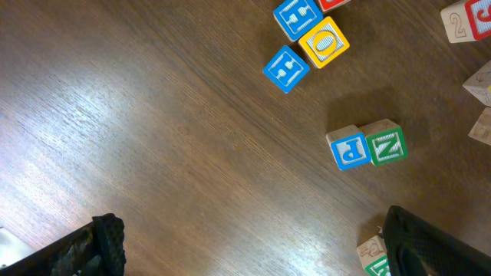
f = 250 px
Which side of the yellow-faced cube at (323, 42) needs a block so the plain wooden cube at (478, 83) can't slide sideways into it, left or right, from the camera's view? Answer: right
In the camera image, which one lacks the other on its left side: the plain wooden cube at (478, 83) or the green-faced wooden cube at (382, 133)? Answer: the green-faced wooden cube
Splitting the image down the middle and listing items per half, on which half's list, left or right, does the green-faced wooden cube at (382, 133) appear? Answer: right
